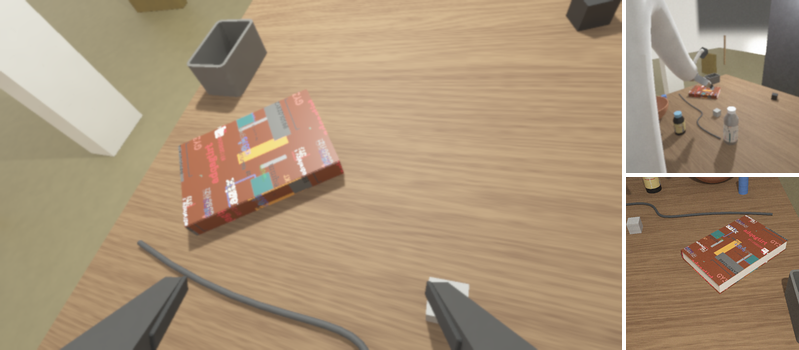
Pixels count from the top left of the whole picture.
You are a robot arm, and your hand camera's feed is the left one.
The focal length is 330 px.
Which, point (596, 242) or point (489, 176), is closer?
point (596, 242)

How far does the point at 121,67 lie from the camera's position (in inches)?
86.30

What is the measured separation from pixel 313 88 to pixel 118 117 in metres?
1.602

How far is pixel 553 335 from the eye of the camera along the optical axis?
0.807ft

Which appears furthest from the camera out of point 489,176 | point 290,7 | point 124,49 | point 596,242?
point 124,49

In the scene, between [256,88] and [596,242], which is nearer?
[596,242]

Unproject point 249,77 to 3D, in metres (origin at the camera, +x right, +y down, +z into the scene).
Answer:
(-0.093, -0.147, 0.501)

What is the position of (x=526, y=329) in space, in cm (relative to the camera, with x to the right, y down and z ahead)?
(16.4, 11.7, 25.2)

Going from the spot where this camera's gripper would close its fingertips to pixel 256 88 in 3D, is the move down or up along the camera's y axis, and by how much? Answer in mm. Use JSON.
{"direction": "up", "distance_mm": 176}

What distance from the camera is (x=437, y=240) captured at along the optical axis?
1.000 feet

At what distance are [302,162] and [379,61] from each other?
0.632 ft

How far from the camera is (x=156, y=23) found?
2.389 metres

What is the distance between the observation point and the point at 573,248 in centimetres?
27.2

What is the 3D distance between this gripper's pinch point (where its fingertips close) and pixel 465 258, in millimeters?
204

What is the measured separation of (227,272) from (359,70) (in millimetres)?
306

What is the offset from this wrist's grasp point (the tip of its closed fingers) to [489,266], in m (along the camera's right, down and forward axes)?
(0.153, 0.030, 0.141)

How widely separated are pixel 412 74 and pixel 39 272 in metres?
1.739

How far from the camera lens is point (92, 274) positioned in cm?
39.4

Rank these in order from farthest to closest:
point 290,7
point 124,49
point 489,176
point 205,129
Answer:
point 124,49
point 290,7
point 205,129
point 489,176

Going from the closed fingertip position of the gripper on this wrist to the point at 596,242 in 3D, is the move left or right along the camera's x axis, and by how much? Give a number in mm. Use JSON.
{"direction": "right", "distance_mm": 233}

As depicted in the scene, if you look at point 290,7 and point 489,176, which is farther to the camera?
point 290,7

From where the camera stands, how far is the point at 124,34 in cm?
243.7

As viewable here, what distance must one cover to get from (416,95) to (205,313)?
1.103ft

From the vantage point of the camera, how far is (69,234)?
59.35 inches

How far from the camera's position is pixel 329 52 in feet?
1.612

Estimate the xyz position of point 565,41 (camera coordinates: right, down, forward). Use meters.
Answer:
(0.293, -0.154, 0.383)

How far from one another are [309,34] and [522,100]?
0.319 m
